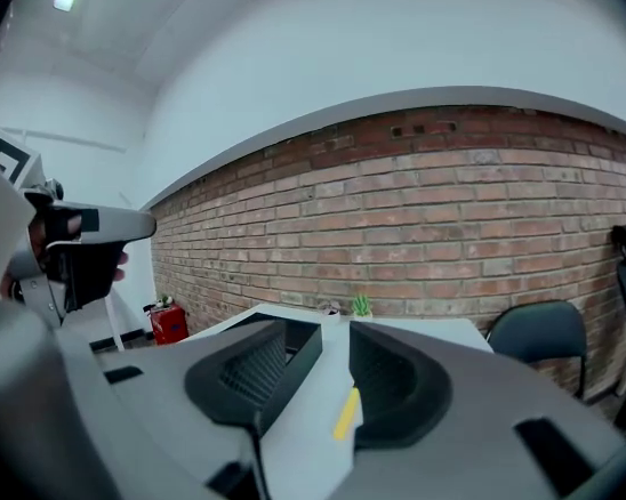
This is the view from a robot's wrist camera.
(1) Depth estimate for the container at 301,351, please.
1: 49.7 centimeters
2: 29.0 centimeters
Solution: 2: 29.0 centimeters
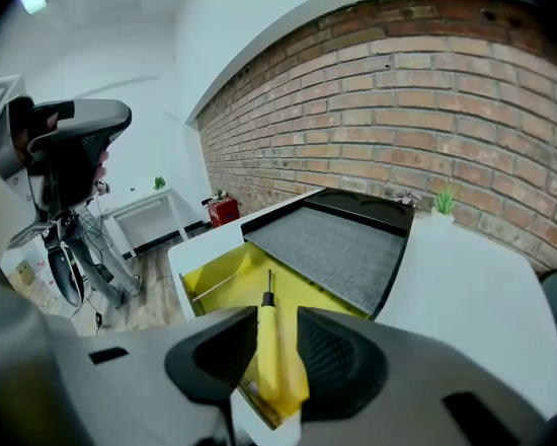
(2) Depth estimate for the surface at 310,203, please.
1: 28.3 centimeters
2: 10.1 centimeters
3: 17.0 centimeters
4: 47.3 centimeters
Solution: 1: 28.3 centimeters
